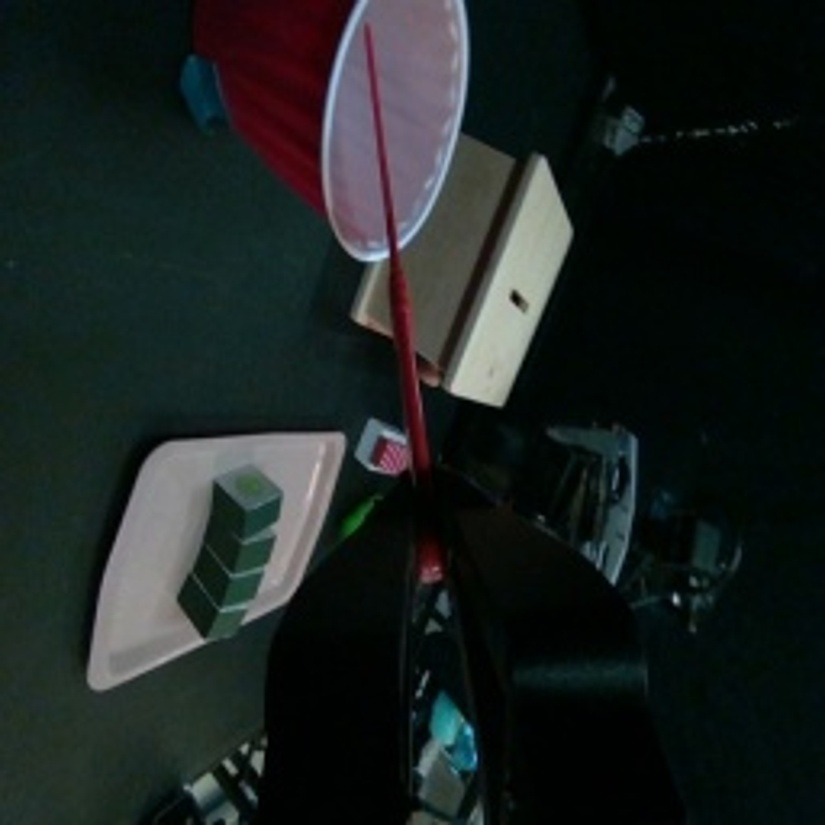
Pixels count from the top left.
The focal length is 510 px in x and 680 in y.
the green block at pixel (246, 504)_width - 5 cm
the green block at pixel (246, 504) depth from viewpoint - 36 cm
